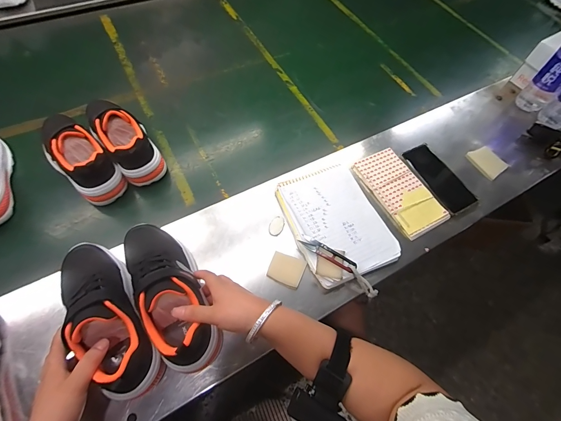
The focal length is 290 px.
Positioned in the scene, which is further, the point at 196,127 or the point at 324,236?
the point at 196,127

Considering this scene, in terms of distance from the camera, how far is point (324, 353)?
0.34 meters

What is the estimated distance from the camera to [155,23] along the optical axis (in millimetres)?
840

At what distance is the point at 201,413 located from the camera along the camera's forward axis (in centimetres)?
71.1

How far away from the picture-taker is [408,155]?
0.63 m

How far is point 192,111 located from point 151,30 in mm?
338

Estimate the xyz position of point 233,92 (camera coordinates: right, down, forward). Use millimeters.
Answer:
(-117, -293, 733)

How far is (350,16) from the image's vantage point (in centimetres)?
94.5

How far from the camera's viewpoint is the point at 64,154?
0.51 metres

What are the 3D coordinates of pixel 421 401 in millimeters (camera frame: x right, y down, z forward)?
(136, 184, 284)

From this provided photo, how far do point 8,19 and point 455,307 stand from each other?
1828mm

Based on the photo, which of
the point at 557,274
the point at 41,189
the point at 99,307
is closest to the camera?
the point at 99,307

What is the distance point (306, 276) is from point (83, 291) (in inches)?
12.43

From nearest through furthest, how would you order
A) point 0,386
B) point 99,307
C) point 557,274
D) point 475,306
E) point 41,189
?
point 99,307 → point 0,386 → point 41,189 → point 475,306 → point 557,274

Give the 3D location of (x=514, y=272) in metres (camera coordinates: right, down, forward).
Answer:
(1.109, 0.291, 1.391)

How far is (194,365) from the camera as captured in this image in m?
0.37

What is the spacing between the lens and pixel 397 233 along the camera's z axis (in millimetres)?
542

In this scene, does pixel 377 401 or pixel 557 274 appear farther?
pixel 557 274

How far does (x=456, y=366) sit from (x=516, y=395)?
0.756 feet

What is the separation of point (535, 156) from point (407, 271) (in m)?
0.70

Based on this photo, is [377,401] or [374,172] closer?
[377,401]

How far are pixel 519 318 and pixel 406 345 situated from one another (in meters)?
0.53

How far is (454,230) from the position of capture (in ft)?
1.81
